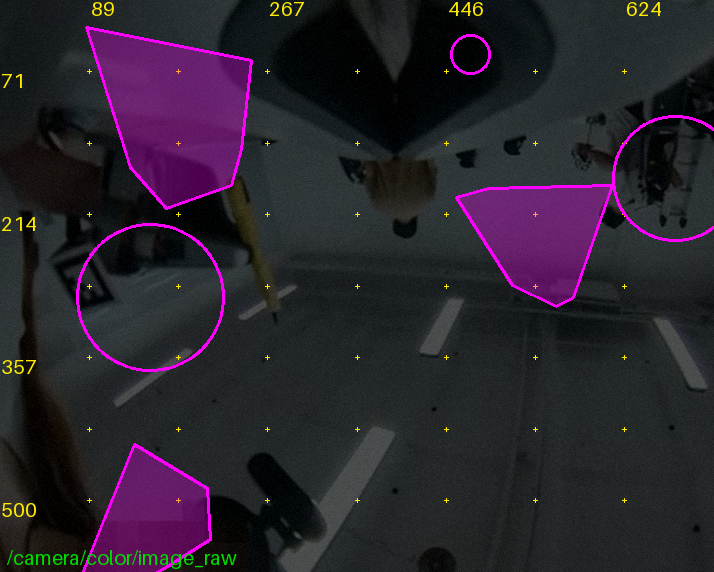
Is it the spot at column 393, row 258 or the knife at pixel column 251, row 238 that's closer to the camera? knife at pixel column 251, row 238
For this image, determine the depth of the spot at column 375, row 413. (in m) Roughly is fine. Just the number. 2.8
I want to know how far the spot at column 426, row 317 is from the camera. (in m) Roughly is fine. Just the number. 4.3
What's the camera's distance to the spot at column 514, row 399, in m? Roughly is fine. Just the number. 2.4
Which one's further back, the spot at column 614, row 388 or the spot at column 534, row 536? spot at column 614, row 388
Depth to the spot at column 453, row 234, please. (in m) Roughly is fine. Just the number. 3.8
